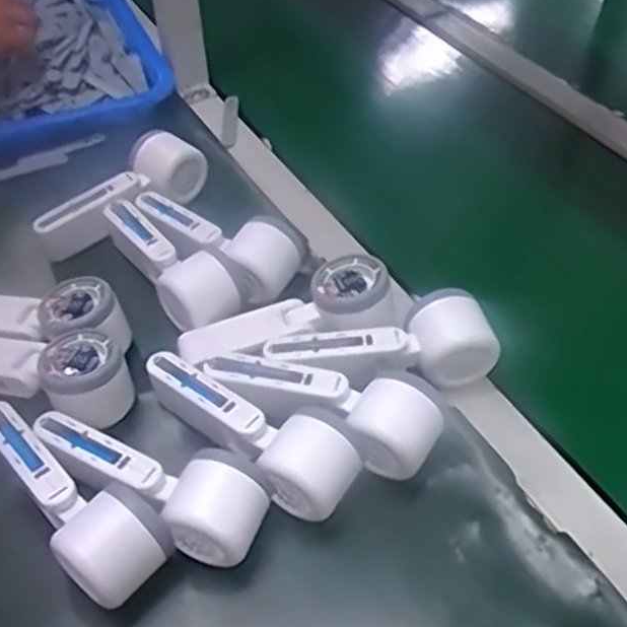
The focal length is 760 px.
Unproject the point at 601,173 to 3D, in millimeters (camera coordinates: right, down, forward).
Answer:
(459, -223, 1228)

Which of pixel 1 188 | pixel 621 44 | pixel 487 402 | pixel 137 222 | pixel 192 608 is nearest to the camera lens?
pixel 192 608

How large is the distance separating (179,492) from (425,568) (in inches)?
6.39

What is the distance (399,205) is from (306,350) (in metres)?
0.58

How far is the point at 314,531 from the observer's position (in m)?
0.49

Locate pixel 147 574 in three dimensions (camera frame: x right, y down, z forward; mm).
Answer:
(-100, 157, 451)

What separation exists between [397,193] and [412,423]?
2.062ft

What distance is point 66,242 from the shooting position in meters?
0.67

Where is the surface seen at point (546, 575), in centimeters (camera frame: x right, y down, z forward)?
(14.4, 16.2, 46.7)

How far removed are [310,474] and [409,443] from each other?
0.233 feet

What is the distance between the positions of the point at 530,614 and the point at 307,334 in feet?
0.77

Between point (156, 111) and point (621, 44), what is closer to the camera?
point (156, 111)

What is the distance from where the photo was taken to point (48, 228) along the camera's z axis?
0.65m

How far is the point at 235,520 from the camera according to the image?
17.98 inches

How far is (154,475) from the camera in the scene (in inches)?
18.76

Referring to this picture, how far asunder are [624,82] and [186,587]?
106.1cm

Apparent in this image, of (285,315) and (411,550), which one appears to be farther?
(285,315)

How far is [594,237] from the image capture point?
1.27 metres

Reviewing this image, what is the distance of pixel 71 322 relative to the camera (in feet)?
1.81

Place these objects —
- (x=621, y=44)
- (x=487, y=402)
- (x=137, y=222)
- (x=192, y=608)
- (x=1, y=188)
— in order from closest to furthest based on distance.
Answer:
1. (x=192, y=608)
2. (x=487, y=402)
3. (x=137, y=222)
4. (x=1, y=188)
5. (x=621, y=44)

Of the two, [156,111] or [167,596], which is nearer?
[167,596]

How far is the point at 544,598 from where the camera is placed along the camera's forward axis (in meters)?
0.46

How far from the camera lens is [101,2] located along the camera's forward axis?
2.953 ft
